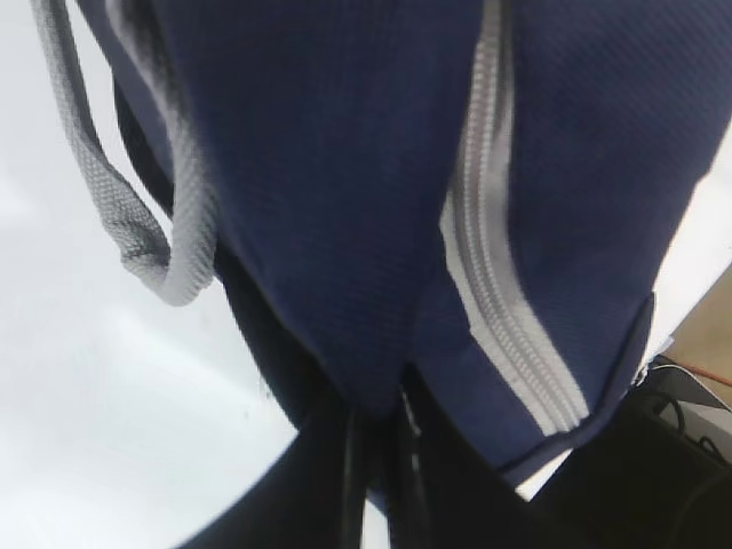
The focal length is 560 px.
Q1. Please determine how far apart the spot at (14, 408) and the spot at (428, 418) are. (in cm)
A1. 33.4 cm

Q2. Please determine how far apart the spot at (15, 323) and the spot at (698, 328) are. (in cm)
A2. 106.4 cm

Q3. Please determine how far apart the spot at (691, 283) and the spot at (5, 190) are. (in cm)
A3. 42.3 cm

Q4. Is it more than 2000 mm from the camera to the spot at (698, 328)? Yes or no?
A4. no

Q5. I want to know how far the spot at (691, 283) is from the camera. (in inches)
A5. It's roughly 13.1 in from the lens.

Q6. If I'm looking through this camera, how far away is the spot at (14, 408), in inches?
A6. The camera is 13.2 in from the spot at (14, 408).

